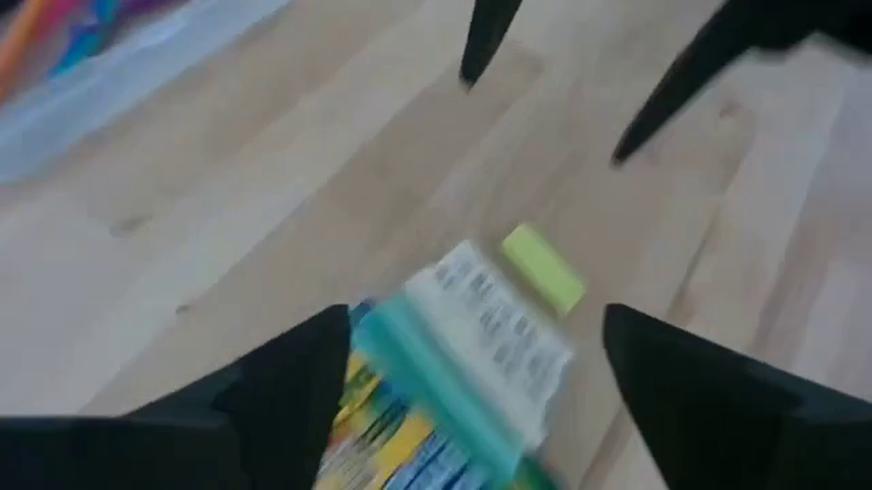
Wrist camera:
How far am I from the box at pixel <450, 374>, measured at the fingertips? In cm, please. Roughly is fine. Answer in JSON.
=> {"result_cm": 6}
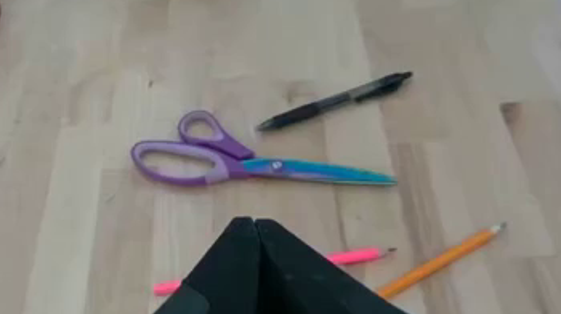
How far am I from the scissors at pixel <238, 161>, measured at the fingertips? In cm, please. Roughly is fine. Answer in JSON.
=> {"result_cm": 31}
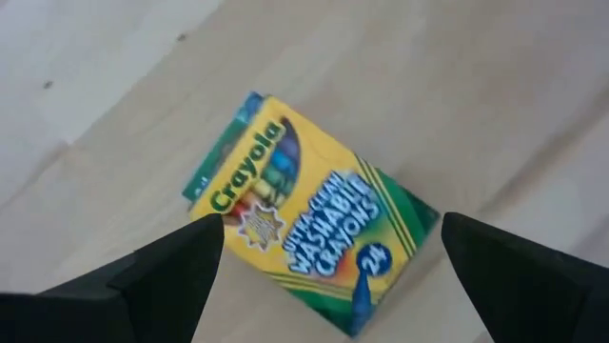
How far am I from the yellow-green crayon box at pixel <314, 229>, measured at the fingertips? In cm, please. Roughly is fine. Answer in JSON.
=> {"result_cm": 4}
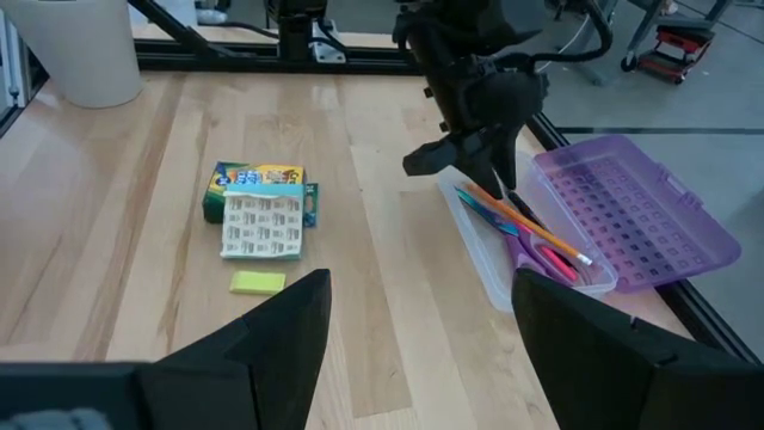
How far am I from the open box at pixel <525, 227>, measured at the fingertips? In cm, please. Roughly is fine. Answer in JSON.
=> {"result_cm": 37}
